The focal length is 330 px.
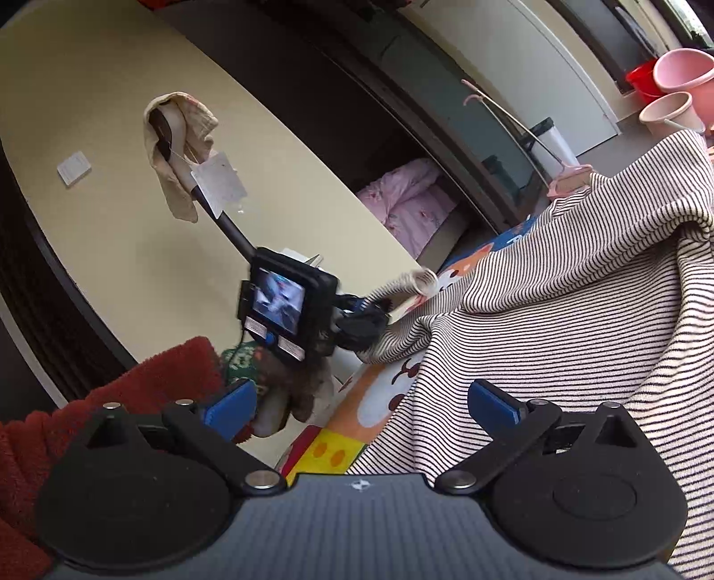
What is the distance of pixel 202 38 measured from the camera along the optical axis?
111.9 centimetres

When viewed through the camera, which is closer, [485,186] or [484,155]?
[485,186]

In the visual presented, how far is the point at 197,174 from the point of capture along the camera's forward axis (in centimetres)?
49.5

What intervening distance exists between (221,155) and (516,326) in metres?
0.525

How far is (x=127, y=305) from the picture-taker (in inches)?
25.33

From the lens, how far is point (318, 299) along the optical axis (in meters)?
0.258

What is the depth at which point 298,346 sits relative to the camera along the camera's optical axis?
0.893ft

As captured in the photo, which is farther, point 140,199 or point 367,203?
point 367,203

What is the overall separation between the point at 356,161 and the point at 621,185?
1.848 m

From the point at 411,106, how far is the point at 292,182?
37.06 inches

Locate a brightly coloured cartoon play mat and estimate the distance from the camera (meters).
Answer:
(379, 401), 0.349 meters

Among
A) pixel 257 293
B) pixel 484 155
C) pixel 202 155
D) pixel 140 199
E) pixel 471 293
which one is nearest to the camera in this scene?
pixel 257 293

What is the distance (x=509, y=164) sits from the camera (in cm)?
195.4

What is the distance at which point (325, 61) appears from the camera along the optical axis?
1480 millimetres

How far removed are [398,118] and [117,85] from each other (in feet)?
4.132

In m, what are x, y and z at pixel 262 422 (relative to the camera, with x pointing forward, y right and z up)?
(0.298, -0.093, -0.115)

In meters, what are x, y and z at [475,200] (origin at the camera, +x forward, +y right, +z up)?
(1.564, 0.590, 0.519)

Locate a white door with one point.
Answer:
(535, 67)

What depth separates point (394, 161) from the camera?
1.964 metres
